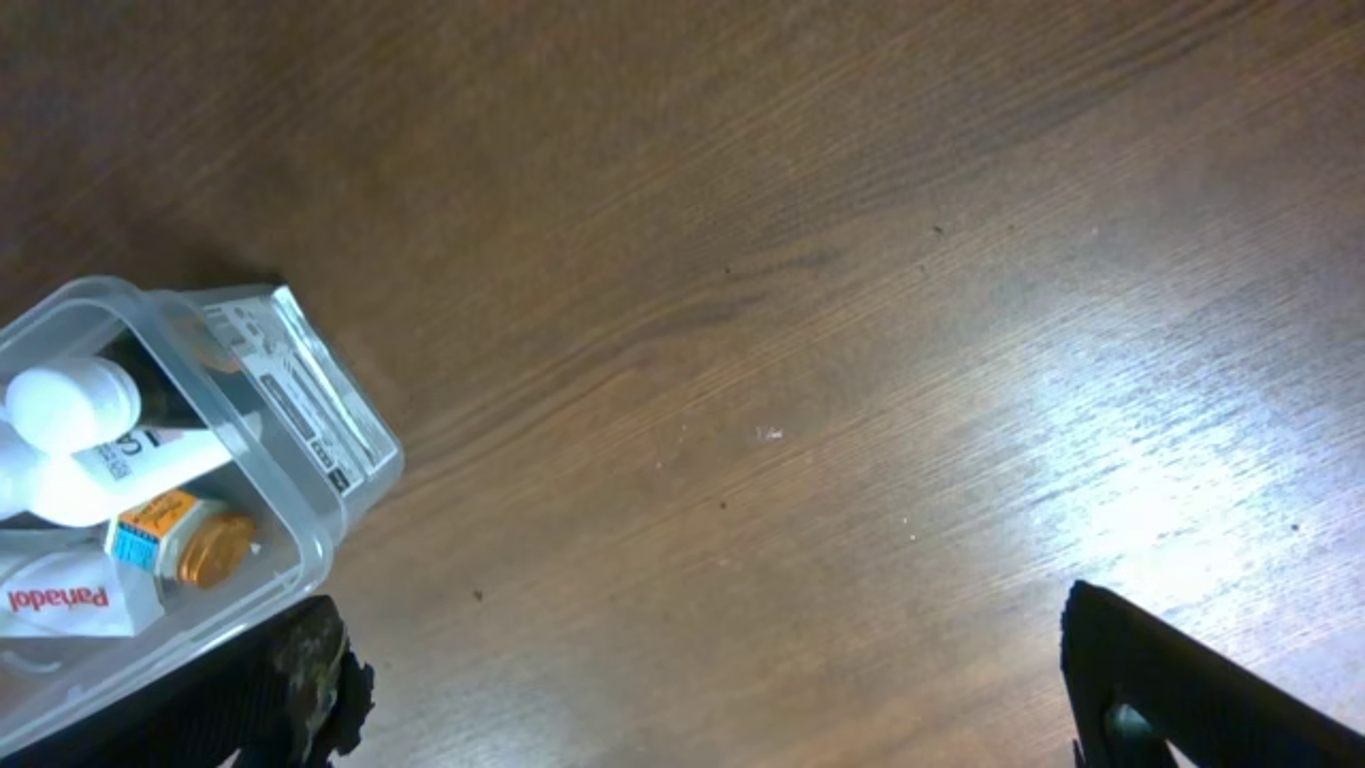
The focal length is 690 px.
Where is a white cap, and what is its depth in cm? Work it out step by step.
Position in the image: (73, 402)
Edge pixels: (59, 361), (86, 449)
Apparent size = √((86 − 59)² + (449 − 361)²) = 92 px
Real size ≈ 3.0 cm
Distance = focal length × real size ÷ apparent size = 690 × 3.0 ÷ 92 = 22.5 cm
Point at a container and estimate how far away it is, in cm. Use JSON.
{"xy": [229, 340], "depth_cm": 26.4}
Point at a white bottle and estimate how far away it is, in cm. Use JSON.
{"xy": [73, 489], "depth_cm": 24.9}
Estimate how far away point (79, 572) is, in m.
0.34
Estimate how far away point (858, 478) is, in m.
0.33
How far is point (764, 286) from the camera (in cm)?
31.2
